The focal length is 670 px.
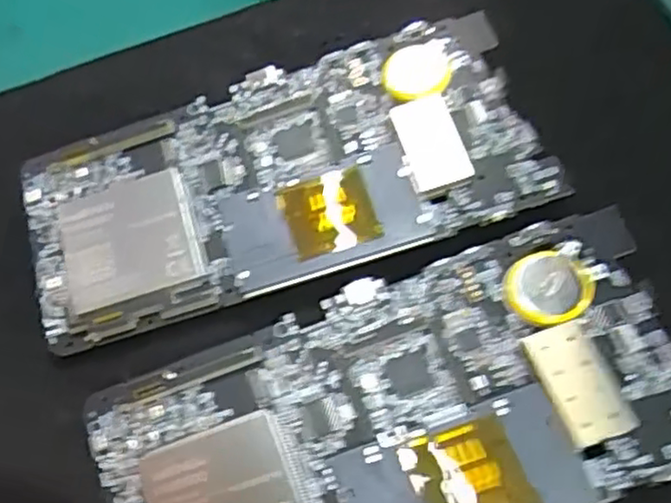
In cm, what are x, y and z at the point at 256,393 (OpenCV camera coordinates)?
(-2.2, 4.0, 18.2)

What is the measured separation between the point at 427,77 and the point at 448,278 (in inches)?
2.58

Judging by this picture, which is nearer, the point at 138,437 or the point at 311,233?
the point at 138,437

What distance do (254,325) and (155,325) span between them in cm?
3.0

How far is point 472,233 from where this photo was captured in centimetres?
19.8

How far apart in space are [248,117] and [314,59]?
29 millimetres

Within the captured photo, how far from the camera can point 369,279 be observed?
0.192 meters

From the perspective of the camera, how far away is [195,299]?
0.194m

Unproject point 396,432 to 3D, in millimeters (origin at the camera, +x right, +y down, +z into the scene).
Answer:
(15, 48, 176)

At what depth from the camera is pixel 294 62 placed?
8.85 inches

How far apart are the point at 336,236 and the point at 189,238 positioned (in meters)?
0.044

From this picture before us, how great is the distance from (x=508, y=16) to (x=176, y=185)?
131 millimetres

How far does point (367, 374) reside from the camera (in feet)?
0.600

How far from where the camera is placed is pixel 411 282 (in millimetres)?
192

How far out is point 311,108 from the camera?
0.217 m

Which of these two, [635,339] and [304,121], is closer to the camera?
[635,339]

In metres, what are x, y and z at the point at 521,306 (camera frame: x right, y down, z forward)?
(0.047, 0.015, 0.184)

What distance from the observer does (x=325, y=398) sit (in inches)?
7.11

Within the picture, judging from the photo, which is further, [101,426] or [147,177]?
[147,177]

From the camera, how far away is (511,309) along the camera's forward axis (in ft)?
0.614
